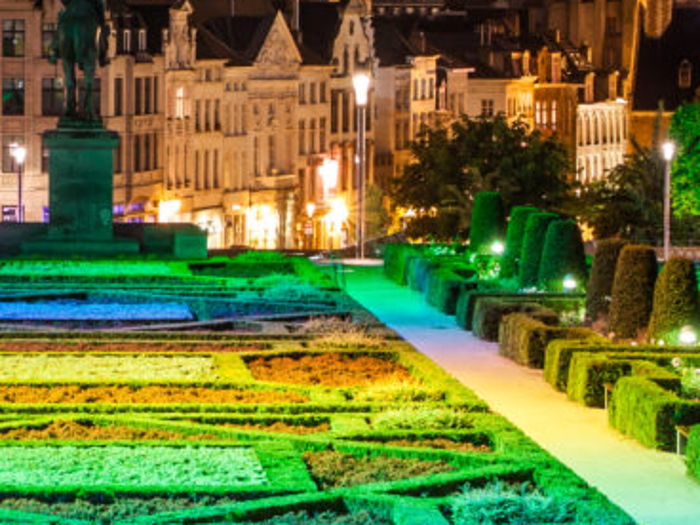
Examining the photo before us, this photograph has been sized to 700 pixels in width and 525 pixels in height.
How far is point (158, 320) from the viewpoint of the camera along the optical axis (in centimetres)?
4437

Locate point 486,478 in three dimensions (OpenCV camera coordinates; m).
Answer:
(1.50, 2.40, 27.93)

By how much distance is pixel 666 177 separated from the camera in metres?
59.3

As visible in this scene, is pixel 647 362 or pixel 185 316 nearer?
pixel 647 362

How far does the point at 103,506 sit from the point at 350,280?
108ft

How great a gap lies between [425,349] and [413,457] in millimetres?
14162

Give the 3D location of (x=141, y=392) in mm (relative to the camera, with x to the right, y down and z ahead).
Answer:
(-2909, 1828, 34616)

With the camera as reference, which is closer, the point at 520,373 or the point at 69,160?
the point at 520,373

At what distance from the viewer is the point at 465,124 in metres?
77.8

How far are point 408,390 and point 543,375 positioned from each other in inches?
203

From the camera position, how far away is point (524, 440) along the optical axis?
3028 centimetres

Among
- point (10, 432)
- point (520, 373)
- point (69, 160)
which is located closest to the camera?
point (10, 432)

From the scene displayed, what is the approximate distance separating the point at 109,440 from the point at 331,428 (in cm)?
298

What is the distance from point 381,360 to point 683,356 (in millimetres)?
5010

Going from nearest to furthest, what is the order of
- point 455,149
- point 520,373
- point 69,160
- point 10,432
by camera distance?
point 10,432 < point 520,373 < point 69,160 < point 455,149

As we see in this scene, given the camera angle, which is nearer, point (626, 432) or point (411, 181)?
point (626, 432)

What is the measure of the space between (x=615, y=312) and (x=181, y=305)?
9461 millimetres

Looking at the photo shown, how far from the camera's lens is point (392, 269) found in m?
59.2

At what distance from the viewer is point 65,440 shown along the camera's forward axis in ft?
99.6

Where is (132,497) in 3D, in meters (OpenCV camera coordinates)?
(-2.29, 2.48, 26.12)

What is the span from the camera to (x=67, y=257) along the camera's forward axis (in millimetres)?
57943

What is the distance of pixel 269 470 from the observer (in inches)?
1108

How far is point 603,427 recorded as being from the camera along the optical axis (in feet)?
112
